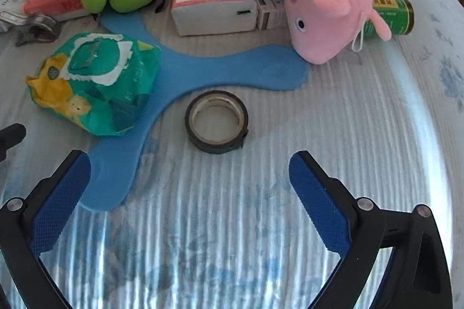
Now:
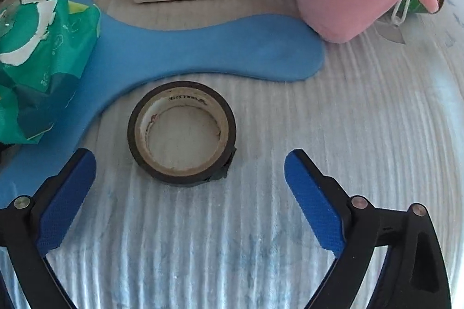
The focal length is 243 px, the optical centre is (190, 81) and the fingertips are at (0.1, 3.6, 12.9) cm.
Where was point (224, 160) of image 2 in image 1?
[241, 135]
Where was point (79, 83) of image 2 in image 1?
[150, 96]
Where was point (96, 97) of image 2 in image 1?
[160, 102]
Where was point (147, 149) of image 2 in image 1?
[196, 130]
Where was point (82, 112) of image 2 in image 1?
[150, 112]
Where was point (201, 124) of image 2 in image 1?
[227, 115]
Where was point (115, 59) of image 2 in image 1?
[171, 77]
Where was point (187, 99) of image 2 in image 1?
[219, 101]
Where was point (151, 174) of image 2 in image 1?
[197, 146]
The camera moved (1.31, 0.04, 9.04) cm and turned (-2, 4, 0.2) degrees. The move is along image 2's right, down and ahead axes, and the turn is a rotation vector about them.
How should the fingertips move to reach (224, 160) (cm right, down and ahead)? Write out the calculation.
Match in image 1: (241, 135)
Lens distortion: small
Corrected for the turn = (241, 135) rotated by (2, -4, -0.2) degrees = (223, 125)
Disparity in y = 125 − 160 = -35 px
Pixels from centre = 125 − 81 = 44 px
Depth = (focal length × move down − pixels from centre × move ahead) ÷ disparity = (243 × 0.04 − 44 × 9.04) ÷ (-35) = (9.72 − 397.76) ÷ (-35) = -388.04 ÷ (-35) = 11.1 cm
Right of the camera ≈ 1.6 cm
Down from the camera ≈ 3.8 cm
From the fingertips = (right, down, depth) − fingertips = (1.6, 3.8, 11.1) − (0.1, 3.6, 12.9) = (1.5, 0.2, -1.8) cm
Would the fingertips close on that exact spot? yes
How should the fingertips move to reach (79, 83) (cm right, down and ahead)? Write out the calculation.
Match in image 1: (150, 96)
Lens distortion: too large to triangulate
Depth by eye ≈ 14.5 cm
Right of the camera ≈ -7.2 cm
Down from the camera ≈ 0.1 cm
From the fingertips = (right, down, depth) − fingertips = (-7.2, 0.1, 14.5) − (0.1, 3.6, 12.9) = (-7.3, -3.5, 1.6) cm
Would the fingertips close on that exact spot? no
